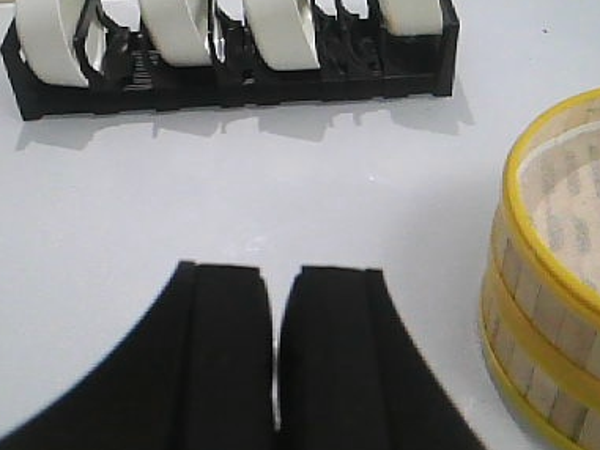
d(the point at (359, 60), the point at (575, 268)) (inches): 12.8
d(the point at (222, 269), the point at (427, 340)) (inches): 17.0
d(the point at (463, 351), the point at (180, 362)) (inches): 17.8
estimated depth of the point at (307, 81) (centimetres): 69.3
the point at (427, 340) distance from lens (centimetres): 52.8
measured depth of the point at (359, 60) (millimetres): 701
